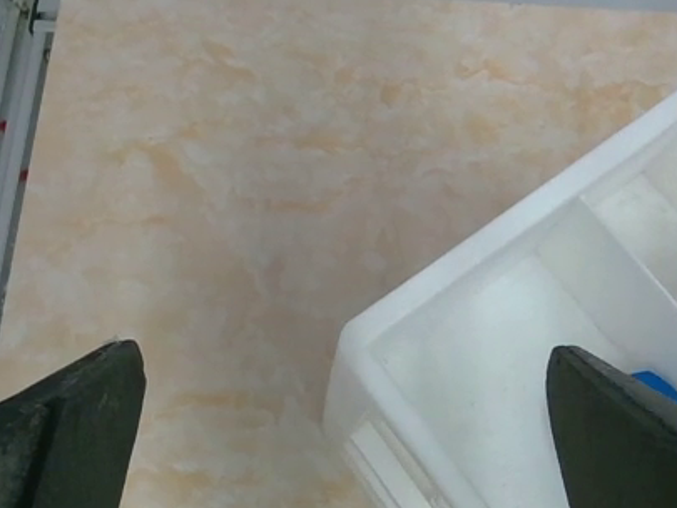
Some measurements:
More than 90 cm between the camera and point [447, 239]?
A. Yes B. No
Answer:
B
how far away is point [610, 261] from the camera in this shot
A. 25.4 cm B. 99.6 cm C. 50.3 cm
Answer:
A
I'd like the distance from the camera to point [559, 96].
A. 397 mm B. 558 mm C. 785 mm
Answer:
B
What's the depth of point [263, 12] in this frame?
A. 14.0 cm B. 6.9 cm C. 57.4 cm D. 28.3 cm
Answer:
C
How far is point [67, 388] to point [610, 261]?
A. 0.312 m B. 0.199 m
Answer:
B
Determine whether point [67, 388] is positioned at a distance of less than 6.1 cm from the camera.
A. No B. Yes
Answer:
A
